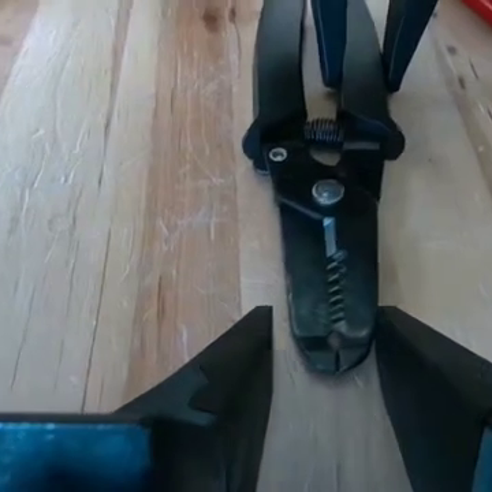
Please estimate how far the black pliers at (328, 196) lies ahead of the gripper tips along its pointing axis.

Around 0.028 meters forward.

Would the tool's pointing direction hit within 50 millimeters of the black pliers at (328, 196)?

yes

